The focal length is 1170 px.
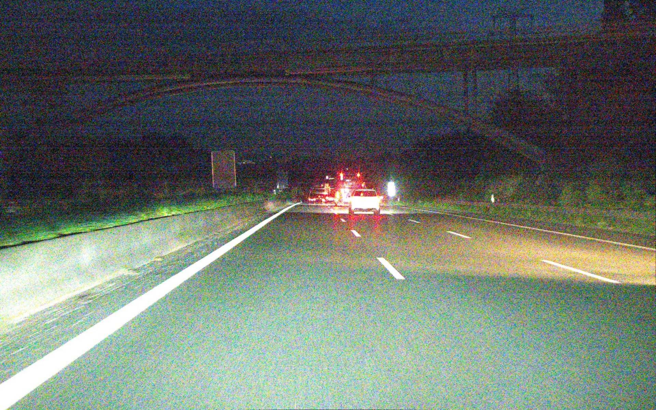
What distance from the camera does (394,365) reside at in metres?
10.1

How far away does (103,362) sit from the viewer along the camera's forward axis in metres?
10.1

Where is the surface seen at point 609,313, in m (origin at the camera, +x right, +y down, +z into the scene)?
(3.51, 1.39, 14.50)

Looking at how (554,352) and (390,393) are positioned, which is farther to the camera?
(554,352)

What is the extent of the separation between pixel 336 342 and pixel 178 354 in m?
1.66

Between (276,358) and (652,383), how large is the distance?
10.6 ft

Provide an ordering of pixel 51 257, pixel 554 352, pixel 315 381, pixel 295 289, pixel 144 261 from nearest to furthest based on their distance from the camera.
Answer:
1. pixel 315 381
2. pixel 554 352
3. pixel 51 257
4. pixel 295 289
5. pixel 144 261

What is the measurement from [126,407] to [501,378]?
121 inches

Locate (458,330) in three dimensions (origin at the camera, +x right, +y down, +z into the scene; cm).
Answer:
(142, 138, 1251)

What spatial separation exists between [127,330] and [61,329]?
27.7 inches

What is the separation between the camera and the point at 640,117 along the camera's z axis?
2383 inches

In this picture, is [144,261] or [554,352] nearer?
[554,352]

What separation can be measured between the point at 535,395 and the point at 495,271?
503 inches

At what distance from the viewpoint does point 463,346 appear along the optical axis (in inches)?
445

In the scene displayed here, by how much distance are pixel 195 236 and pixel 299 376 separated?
70.6 feet

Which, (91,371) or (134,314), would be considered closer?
(91,371)

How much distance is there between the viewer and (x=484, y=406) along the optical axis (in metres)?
8.16

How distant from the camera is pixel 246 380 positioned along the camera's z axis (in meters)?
9.19

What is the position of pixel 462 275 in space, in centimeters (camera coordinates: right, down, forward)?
(238, 130, 2037)

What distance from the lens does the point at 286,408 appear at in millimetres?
8086

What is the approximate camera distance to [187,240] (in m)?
28.8

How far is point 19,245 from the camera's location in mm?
13998

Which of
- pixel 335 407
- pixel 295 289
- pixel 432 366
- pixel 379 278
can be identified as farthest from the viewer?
pixel 379 278
